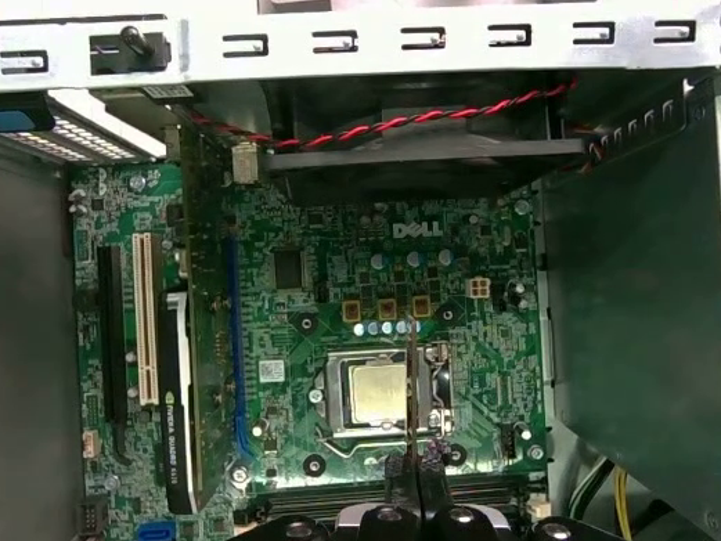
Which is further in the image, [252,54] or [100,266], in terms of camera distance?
[100,266]

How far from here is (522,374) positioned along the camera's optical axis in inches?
11.51

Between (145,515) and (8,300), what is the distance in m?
0.130

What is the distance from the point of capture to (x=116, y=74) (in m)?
0.135

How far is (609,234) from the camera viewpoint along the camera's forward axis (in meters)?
0.223

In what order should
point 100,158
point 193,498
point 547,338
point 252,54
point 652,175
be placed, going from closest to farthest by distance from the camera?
point 252,54
point 652,175
point 193,498
point 100,158
point 547,338

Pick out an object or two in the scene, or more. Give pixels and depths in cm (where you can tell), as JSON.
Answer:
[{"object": "socket", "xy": [370, 390], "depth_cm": 28.6}, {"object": "ram", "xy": [415, 379]}]

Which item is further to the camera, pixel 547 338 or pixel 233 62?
pixel 547 338

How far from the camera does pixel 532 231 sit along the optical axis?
293 mm

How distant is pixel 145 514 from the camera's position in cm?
28.9

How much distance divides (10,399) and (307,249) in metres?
0.148

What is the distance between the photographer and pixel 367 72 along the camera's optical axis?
0.442 feet

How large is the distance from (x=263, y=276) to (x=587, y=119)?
0.570ft

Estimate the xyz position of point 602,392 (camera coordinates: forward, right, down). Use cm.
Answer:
(24.0, 10.8, 5.4)

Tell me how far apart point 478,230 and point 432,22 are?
16.9 centimetres

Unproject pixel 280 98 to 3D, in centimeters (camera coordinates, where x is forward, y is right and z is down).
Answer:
(15.1, -2.2, -4.8)

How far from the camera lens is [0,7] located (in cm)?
30.4

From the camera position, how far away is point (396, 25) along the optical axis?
5.31 inches
